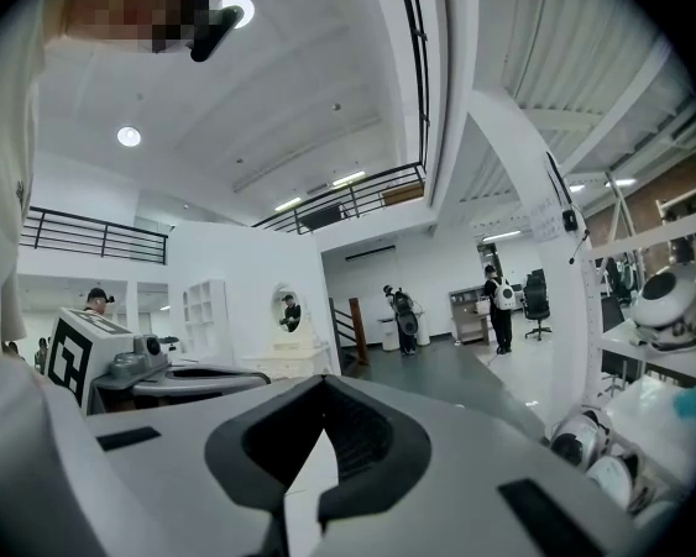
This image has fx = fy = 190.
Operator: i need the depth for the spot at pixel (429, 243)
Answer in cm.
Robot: approx. 421.6 centimeters
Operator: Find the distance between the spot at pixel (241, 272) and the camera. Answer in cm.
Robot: approx. 242.8 centimeters
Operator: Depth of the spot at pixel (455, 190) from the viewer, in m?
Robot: approx. 2.352 meters
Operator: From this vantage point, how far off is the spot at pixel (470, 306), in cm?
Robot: approx. 377.8 centimeters
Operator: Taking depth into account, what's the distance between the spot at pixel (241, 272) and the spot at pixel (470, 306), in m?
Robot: approx. 4.518 meters
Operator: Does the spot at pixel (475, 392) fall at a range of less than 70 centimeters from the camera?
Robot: no
